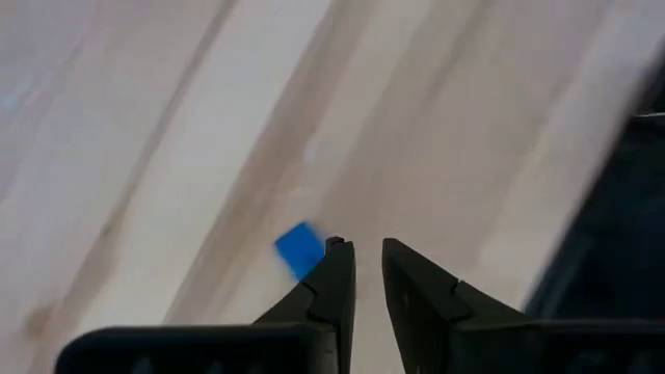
<question>Does the direction the gripper faces take it within 3 cm of the tiny blue block? Write 1 for yes and 0 for no.</question>
<answer>0</answer>
<question>With 10 cm more along my pointing direction, would I still be short of the tiny blue block? Write 1 for yes and 0 for no.</question>
<answer>0</answer>
